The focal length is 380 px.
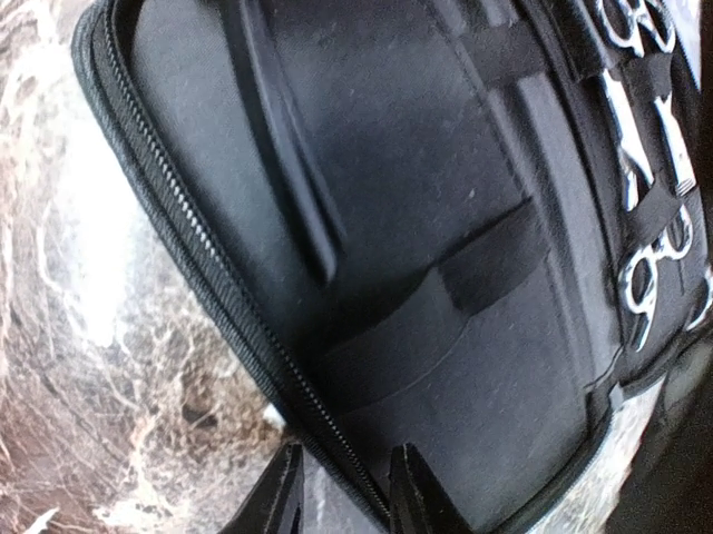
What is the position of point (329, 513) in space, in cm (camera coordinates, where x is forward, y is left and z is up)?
(10.7, 0.6, -8.0)

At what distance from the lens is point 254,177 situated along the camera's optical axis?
8.1 centimetres

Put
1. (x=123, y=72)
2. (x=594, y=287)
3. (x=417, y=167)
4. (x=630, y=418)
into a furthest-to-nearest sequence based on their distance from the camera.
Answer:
1. (x=630, y=418)
2. (x=594, y=287)
3. (x=417, y=167)
4. (x=123, y=72)

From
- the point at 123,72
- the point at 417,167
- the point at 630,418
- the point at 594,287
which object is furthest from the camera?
the point at 630,418

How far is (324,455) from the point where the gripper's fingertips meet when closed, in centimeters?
0.7

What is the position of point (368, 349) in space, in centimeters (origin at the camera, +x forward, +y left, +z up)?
(9.5, -0.6, -2.1)

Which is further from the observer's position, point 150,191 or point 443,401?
point 443,401

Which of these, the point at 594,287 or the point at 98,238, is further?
the point at 594,287

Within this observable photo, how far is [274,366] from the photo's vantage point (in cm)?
8.7

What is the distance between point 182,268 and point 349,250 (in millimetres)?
39

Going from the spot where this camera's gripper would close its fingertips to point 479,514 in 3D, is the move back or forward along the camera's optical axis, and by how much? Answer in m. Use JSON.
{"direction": "forward", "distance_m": 0.030}

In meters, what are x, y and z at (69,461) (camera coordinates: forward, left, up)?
(0.080, 0.079, -0.055)

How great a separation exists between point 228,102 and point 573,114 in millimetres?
106

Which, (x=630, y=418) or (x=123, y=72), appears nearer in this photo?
(x=123, y=72)

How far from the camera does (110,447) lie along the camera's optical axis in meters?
0.083

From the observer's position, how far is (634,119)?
0.108m

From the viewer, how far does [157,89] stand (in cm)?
7.2

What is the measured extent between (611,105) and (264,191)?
119 mm

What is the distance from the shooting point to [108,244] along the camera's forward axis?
0.077 m

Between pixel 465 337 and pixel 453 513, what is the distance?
0.052m

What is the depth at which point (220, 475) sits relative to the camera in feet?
0.308

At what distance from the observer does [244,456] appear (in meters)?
0.095

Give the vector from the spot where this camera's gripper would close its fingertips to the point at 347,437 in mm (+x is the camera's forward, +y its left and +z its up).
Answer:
(4, 0, 5)

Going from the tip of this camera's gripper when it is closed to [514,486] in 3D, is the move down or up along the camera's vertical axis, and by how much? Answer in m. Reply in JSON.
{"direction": "down", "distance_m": 0.035}

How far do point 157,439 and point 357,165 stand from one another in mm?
88

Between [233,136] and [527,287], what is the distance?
0.305 feet

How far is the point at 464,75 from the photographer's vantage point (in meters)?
0.092
